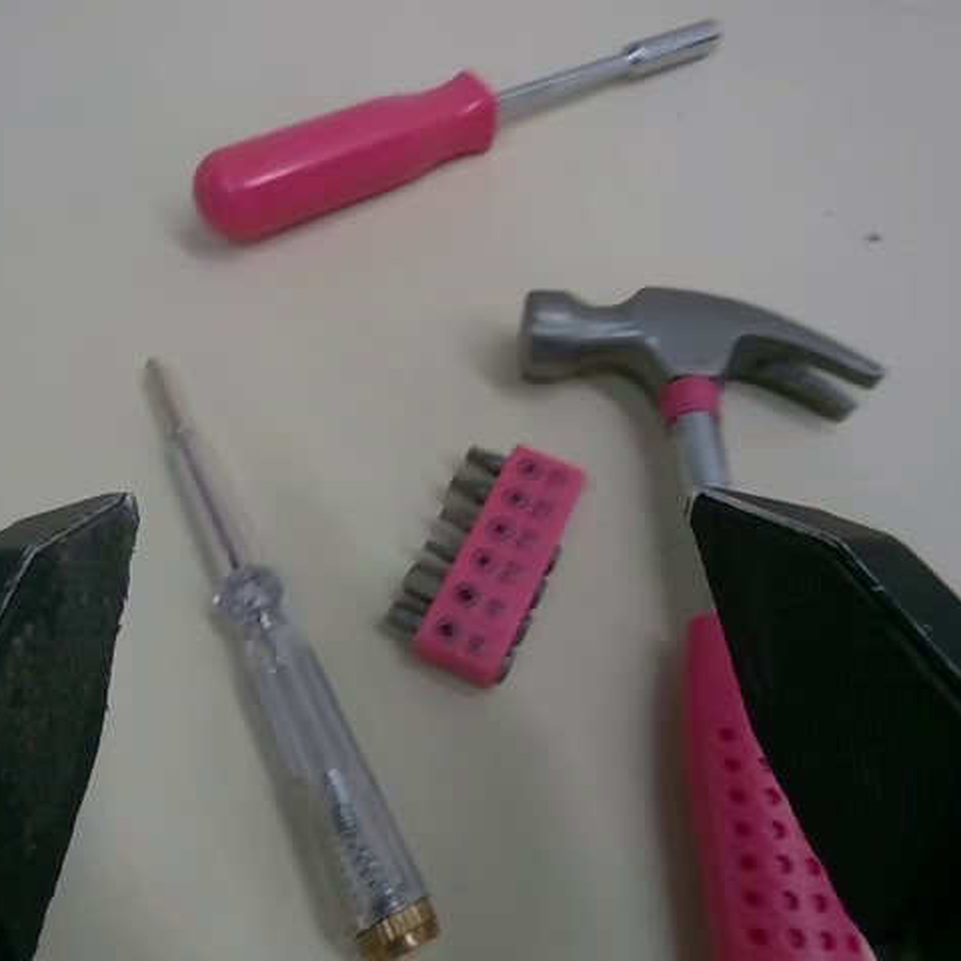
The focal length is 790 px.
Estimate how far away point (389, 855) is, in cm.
13.1
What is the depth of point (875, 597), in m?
0.065
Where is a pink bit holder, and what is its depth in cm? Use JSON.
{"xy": [491, 567], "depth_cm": 15.5}
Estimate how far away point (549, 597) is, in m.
0.164
